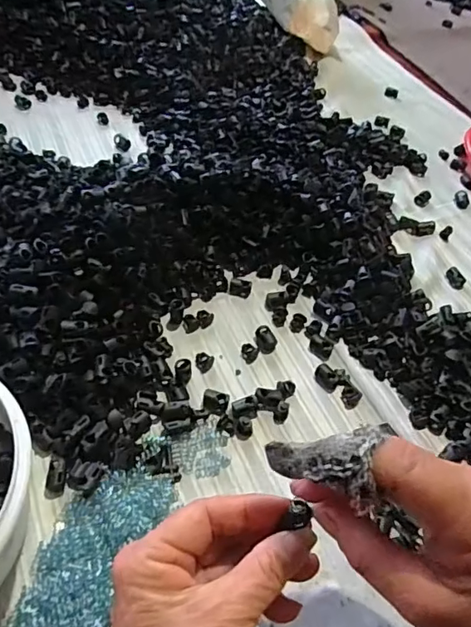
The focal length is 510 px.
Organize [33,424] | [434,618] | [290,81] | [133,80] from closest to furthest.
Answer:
1. [434,618]
2. [33,424]
3. [133,80]
4. [290,81]

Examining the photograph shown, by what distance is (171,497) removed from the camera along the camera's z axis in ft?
1.07

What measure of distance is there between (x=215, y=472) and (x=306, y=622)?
0.11 meters

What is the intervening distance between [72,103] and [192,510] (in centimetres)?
56.7

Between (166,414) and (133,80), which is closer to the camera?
(166,414)

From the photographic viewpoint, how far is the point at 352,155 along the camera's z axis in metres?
0.60

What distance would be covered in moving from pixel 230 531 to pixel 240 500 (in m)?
0.01

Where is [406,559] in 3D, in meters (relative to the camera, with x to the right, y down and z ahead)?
(0.071, 0.102, 0.207)

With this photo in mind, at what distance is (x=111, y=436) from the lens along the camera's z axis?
0.33 meters

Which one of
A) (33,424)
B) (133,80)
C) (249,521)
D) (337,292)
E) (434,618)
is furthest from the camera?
(133,80)

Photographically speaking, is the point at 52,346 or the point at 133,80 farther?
the point at 133,80

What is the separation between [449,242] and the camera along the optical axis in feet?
1.78

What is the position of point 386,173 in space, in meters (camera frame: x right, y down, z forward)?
(0.182, -0.169, 0.619)

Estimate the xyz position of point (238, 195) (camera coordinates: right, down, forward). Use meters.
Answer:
(0.003, -0.111, 0.483)

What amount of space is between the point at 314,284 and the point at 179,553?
11.42 inches

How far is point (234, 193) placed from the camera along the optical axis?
0.48m

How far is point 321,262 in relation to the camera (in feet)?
1.57

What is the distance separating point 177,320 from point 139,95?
1.169 ft

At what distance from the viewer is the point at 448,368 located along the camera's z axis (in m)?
0.41

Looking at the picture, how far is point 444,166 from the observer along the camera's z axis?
63.5 cm

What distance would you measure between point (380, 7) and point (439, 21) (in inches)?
4.38

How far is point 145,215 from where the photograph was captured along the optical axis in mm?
444

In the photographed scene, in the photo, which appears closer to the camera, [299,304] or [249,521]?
[249,521]
